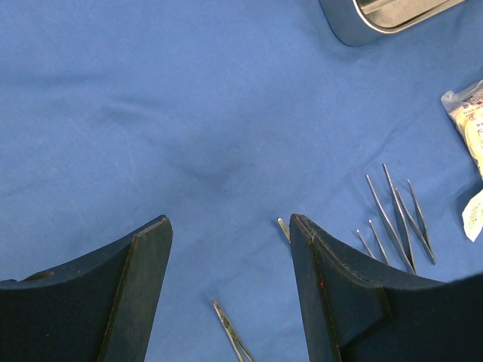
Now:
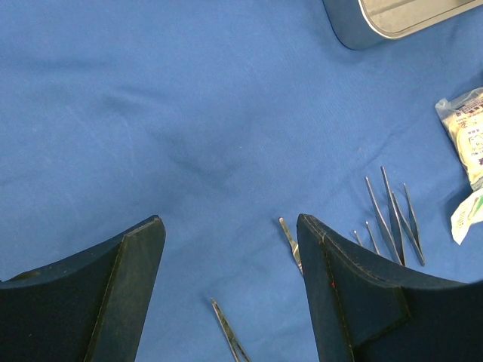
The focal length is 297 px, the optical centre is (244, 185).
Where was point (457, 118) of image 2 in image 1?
[465, 111]
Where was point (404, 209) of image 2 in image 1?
[410, 206]
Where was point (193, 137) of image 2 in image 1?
[190, 142]
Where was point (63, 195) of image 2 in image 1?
[68, 202]
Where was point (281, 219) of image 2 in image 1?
[279, 220]
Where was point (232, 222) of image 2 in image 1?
[231, 224]
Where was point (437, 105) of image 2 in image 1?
[443, 98]
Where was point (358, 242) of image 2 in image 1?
[358, 241]
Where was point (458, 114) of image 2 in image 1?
[465, 106]
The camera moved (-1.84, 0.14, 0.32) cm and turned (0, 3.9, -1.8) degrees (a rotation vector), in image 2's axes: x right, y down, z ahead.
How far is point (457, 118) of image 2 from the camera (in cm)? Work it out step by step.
In image 1: (465, 111)
Lens distortion: small
Without the rotation = (465, 111) rotated by (0, -3.9, 1.8) degrees = (437, 121)
Disparity in x = 437 − 457 = -20 px
Pixels from centre = 437 − 244 = 193 px
Depth = (focal length × move right − pixels from centre × move ahead) / disparity = (297 × (-1.84) − 193 × 0.32) / (-20) = (-546.48 − 61.76) / (-20) = -608.24 / (-20) = 30.4 cm
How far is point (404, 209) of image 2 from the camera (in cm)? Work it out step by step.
In image 1: (410, 206)
Lens distortion: small
Without the rotation = (410, 206) rotated by (0, -3.9, 1.8) degrees = (384, 210)
Disparity in x = 384 − 404 = -20 px
Pixels from centre = 384 − 244 = 140 px
Depth = (focal length × move right − pixels from centre × move ahead) / disparity = (297 × (-1.84) − 140 × 0.32) / (-20) = (-546.48 − 44.8) / (-20) = -591.28 / (-20) = 29.6 cm
